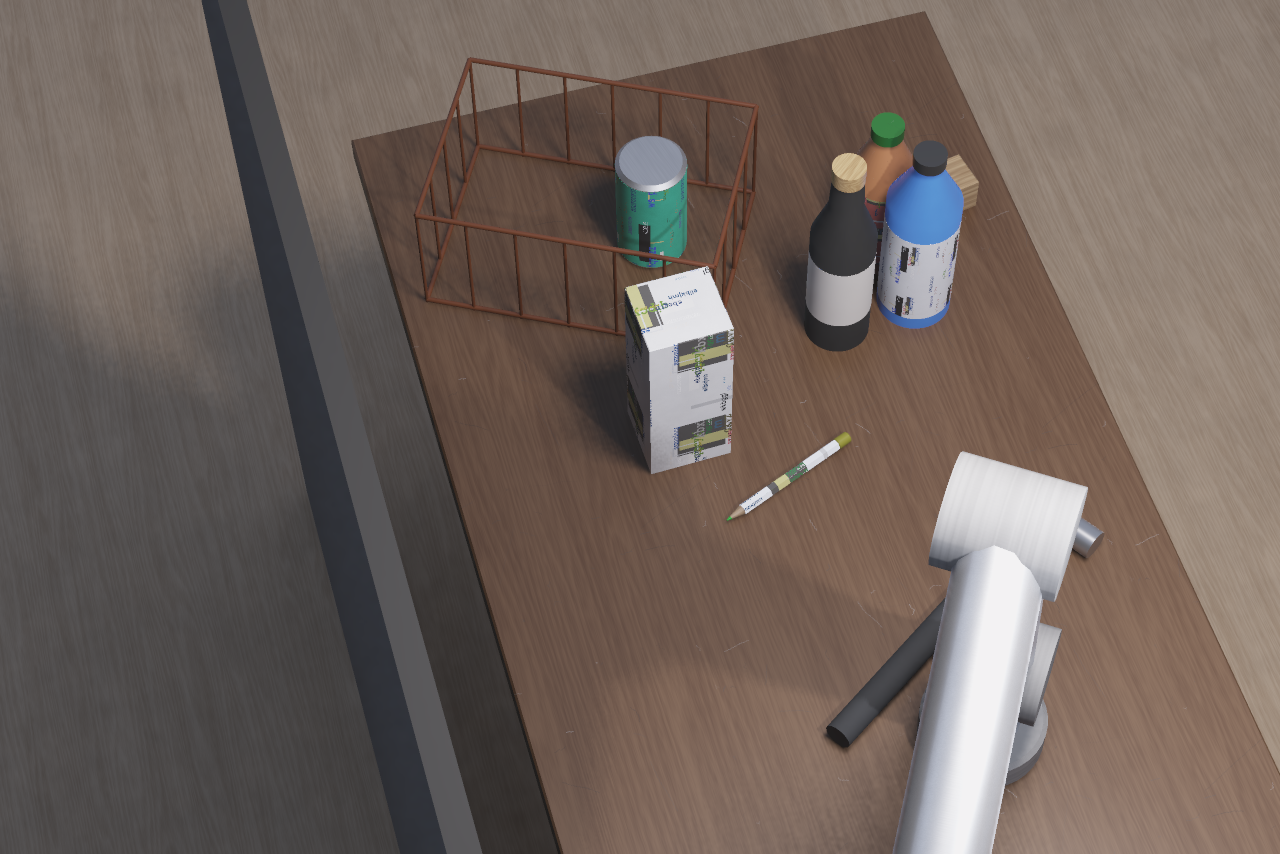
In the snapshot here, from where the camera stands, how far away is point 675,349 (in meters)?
2.25

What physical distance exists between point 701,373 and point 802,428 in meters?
0.17

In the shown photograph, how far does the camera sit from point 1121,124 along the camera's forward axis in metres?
3.41

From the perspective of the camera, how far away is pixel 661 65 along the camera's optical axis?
3471 mm

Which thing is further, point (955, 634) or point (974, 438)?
point (974, 438)

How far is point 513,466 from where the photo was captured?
240.8cm

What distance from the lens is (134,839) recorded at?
113.08 inches

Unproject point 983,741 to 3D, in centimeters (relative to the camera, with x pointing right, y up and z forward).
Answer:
(22.3, -20.4, 174.0)

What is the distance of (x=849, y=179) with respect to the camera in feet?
7.51

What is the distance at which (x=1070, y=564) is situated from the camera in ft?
7.69

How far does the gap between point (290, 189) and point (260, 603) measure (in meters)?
1.26

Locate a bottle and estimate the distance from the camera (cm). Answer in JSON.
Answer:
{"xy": [841, 261], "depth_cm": 236.0}

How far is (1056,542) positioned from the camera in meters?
1.77

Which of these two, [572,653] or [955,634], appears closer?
[955,634]

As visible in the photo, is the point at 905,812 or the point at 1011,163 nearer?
the point at 905,812

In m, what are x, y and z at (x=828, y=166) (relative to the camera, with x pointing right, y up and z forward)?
(0.182, 0.252, 2.596)

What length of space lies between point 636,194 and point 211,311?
97.5 centimetres

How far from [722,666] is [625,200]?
0.45 m
